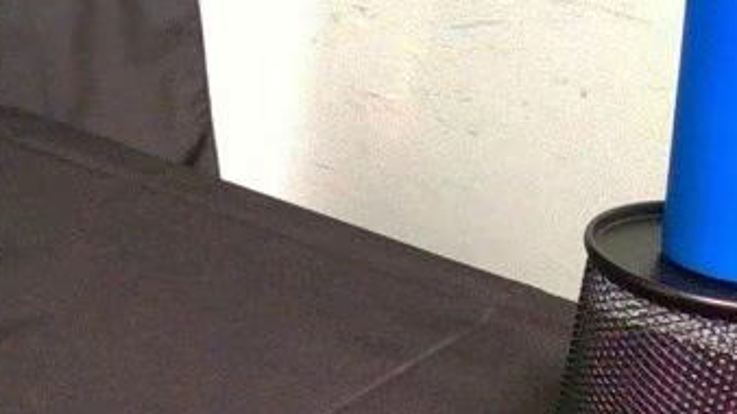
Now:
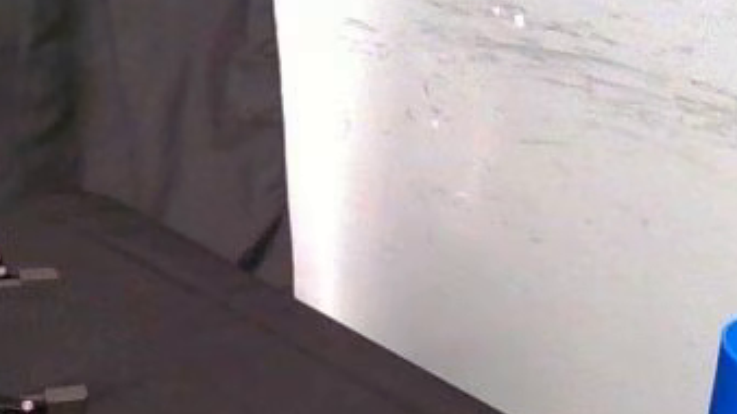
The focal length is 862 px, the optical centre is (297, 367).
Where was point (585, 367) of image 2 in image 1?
[531, 263]
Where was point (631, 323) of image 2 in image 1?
[576, 207]
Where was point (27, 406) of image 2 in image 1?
out of view
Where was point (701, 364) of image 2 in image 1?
hidden
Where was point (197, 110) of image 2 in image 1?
[109, 17]
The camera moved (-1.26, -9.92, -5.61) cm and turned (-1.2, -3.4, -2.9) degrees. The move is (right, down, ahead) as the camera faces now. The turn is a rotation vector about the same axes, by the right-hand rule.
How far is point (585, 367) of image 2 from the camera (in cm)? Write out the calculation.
Same point in image 1: (531, 263)
Lens distortion: small
Without the rotation = (531, 263) rotated by (1.2, 3.4, 2.9) degrees = (593, 256)
Shift in y = 256 − 367 = -111 px
Pixels from centre = 256 − 367 = -111 px
Depth = (focal length × move down − pixels from centre × move ahead) ÷ shift = (862 × (-9.92) − (-111) × (-5.61)) ÷ (-111) = (-8551.04 − 622.71) ÷ (-111) = -9173.75 ÷ (-111) = 82.6 cm
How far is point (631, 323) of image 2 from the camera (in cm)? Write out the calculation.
Same point in image 1: (576, 207)
Lens distortion: small
Without the rotation = (576, 207) rotated by (1.2, 3.4, 2.9) degrees = (643, 201)
Shift in y = 201 − 323 = -122 px
Pixels from centre = 201 − 367 = -166 px
Depth = (focal length × move down − pixels from centre × move ahead) ÷ shift = (862 × (-9.92) − (-166) × (-5.61)) ÷ (-122) = (-8551.04 − 931.26) ÷ (-122) = -9482.3 ÷ (-122) = 77.7 cm
